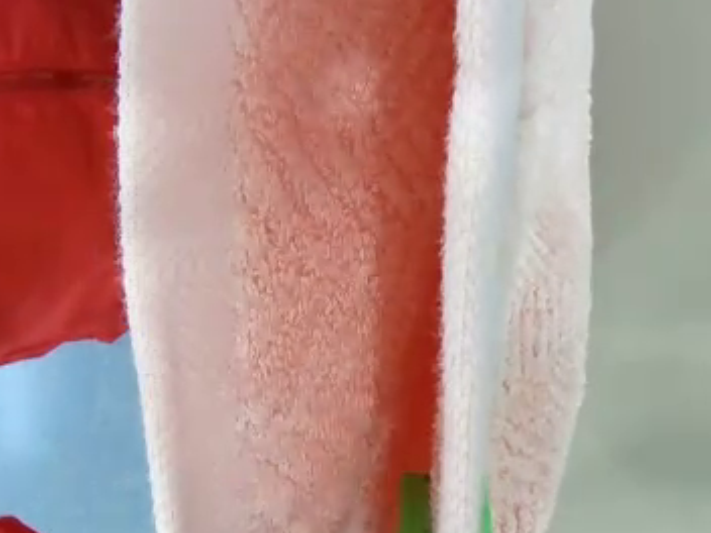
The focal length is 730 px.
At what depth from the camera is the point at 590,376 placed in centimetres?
47.7

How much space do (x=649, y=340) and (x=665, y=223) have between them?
0.080 metres

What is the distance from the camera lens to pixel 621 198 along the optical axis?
45.2 centimetres

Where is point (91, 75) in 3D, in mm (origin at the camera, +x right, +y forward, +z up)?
(-195, 504, 140)

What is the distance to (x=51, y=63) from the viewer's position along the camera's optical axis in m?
0.466

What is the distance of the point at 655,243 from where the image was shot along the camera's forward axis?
1.468 feet

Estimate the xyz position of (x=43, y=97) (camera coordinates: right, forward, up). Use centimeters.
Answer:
(-21.5, 46.5, 11.7)

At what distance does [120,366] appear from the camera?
177.6cm

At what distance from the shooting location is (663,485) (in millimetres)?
469

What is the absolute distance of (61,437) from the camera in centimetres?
191.5

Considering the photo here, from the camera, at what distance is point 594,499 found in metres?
0.490
